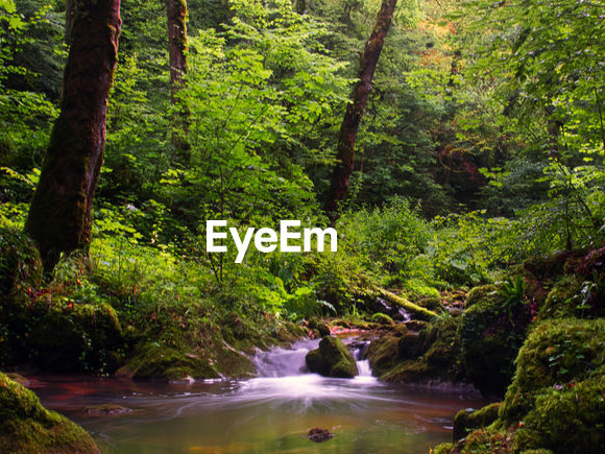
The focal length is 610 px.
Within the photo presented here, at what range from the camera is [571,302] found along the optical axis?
6.48 m

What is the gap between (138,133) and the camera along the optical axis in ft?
45.1

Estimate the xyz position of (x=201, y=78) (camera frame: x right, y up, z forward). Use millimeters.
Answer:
(-1814, 2765, 11870)

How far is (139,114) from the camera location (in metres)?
14.2

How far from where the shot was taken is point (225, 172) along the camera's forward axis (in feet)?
37.0

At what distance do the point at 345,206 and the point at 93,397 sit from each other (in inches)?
483

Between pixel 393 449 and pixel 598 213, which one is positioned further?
pixel 598 213

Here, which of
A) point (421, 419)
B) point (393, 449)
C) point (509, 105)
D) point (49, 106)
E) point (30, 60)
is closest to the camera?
point (393, 449)

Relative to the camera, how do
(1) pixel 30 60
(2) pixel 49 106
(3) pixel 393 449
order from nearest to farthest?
(3) pixel 393 449, (2) pixel 49 106, (1) pixel 30 60

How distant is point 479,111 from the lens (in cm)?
2039

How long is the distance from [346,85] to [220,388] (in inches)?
448

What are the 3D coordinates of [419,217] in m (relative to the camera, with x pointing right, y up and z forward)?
(4.21, 0.32, 21.34)

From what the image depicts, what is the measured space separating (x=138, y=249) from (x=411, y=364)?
5058 mm

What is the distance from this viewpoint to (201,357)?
30.4 feet

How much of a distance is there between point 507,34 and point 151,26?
1624cm

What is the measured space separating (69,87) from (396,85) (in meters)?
14.9

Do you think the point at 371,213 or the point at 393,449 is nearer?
the point at 393,449

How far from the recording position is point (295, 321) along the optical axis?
40.7 ft

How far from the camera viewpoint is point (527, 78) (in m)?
6.07

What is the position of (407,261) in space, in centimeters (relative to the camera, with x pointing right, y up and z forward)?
(287, -93, 1624)

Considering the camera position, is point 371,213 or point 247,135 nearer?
point 247,135

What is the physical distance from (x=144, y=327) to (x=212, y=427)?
9.50ft

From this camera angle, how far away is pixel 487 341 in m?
7.94
